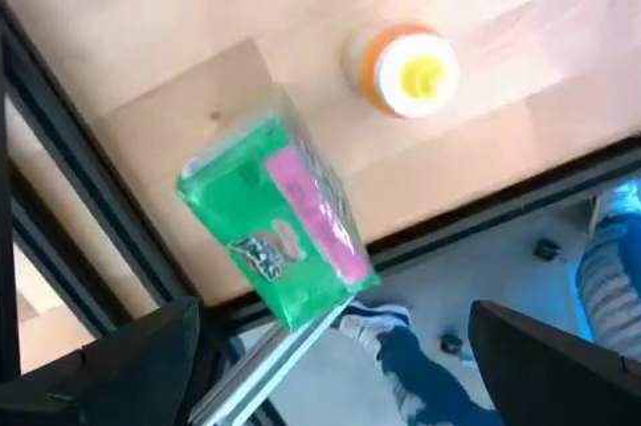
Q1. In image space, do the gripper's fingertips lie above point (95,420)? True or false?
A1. True.

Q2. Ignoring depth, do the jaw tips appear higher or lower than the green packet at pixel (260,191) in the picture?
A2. Lower.

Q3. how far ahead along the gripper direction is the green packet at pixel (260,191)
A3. 3.8 centimeters.

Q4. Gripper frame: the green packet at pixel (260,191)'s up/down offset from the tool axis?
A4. Up: 2.4 centimeters.

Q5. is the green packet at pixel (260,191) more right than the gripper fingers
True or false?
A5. False.

